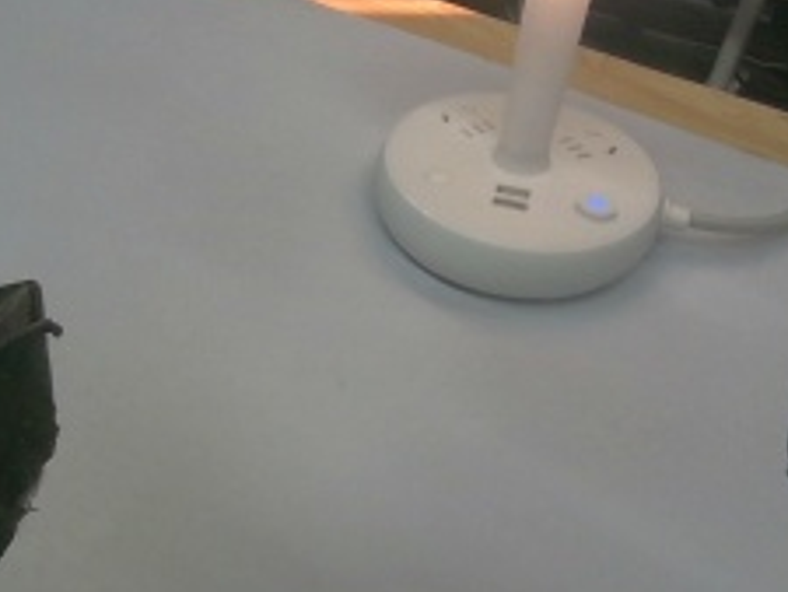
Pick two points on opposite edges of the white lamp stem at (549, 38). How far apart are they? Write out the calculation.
Actual size ≈ 2.2 cm
Edges: (518, 31), (580, 46)
Size in pixels = √((580 − 518)² + (46 − 31)²) = 64 px
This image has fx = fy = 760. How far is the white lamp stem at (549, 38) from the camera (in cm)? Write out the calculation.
Distance from the camera = focal length × actual size / size in pixels = 760 × 2.2 / 64 = 26.1 cm
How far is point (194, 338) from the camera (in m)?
0.28
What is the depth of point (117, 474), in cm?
23.5
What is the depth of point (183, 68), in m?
0.43
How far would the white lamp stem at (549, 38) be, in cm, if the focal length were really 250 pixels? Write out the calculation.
Distance from the camera = focal length × actual size / size in pixels = 250 × 2.2 / 64 = 8.6 cm
